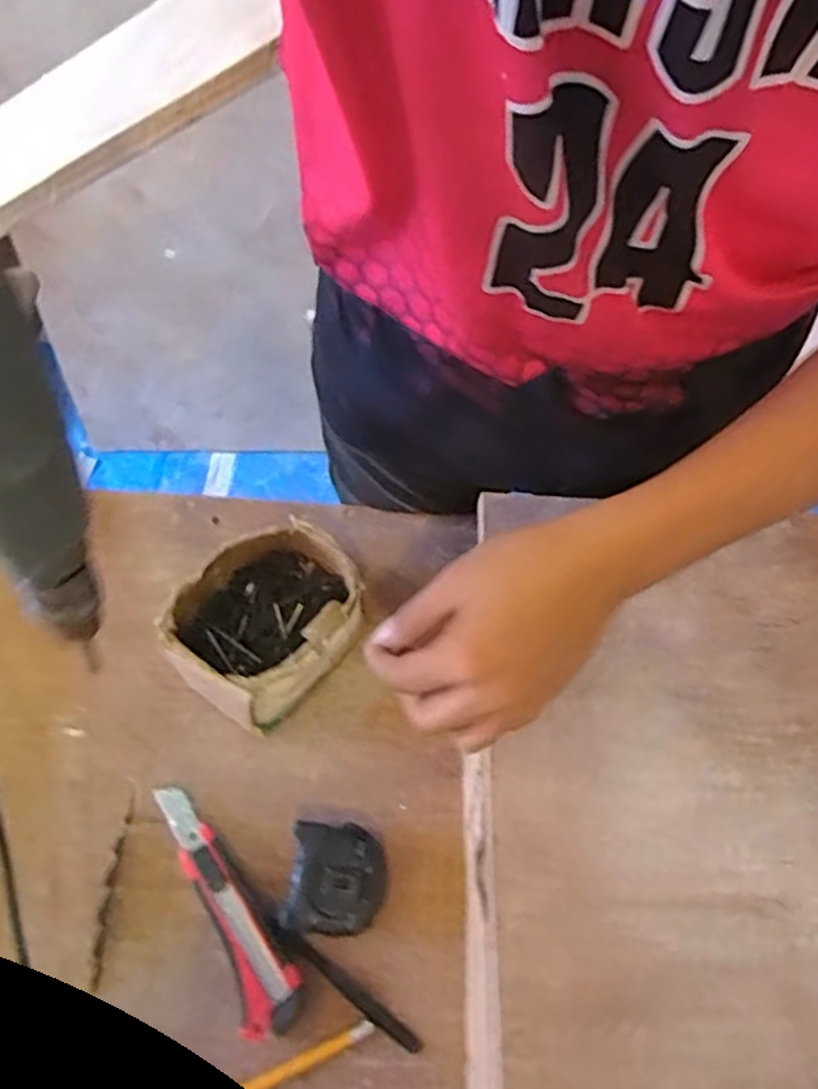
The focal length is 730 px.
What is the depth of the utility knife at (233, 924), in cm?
50.5
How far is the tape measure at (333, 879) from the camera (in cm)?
50.4
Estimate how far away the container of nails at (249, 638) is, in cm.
56.4
